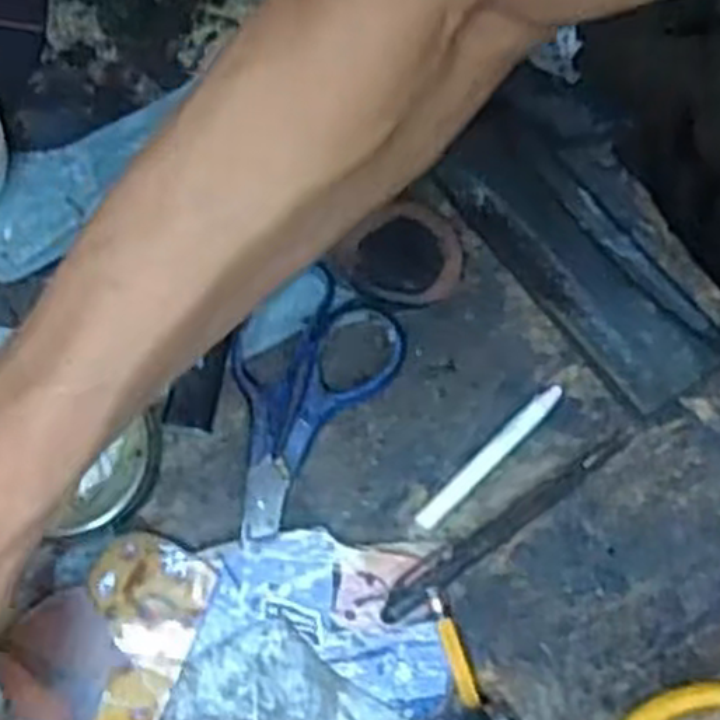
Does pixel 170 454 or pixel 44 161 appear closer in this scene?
pixel 170 454

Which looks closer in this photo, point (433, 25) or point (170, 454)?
point (433, 25)

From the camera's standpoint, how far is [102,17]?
1.898 feet

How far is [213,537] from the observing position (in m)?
0.473

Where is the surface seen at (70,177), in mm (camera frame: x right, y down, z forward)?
(-146, -92, 544)

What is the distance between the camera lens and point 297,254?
36.4 centimetres

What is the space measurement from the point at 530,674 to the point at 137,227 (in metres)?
0.249

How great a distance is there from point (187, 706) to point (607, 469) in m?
0.204

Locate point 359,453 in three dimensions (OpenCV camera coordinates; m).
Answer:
(-0.001, 0.041, 0.485)

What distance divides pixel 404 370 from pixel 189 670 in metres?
0.160

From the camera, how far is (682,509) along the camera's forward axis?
1.574 ft

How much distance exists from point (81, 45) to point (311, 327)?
8.30 inches

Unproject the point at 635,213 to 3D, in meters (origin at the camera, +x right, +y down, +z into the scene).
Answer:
(0.126, -0.067, 0.529)

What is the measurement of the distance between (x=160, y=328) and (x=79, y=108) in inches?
10.20

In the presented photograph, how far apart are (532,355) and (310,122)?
197 mm

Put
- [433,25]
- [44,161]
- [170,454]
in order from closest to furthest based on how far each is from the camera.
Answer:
[433,25]
[170,454]
[44,161]

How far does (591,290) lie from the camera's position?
49.9cm

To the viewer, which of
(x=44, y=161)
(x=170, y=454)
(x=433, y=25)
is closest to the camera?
(x=433, y=25)

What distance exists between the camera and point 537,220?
1.671 ft

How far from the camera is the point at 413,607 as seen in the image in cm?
45.3

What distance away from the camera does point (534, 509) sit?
0.478 metres

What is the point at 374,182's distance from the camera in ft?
1.182
